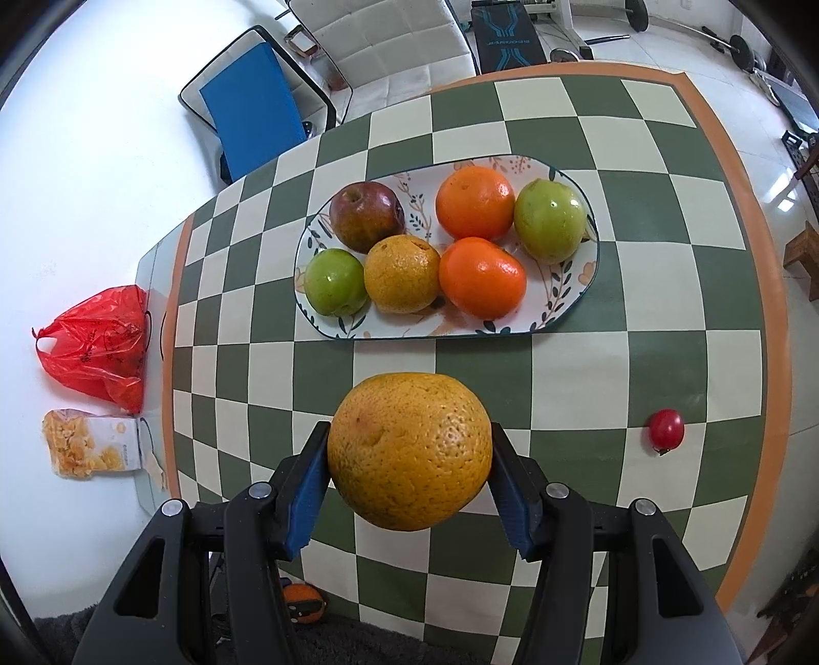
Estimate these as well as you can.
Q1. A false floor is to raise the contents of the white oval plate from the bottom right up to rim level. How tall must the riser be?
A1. About 22 mm

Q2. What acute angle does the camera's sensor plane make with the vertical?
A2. About 66°

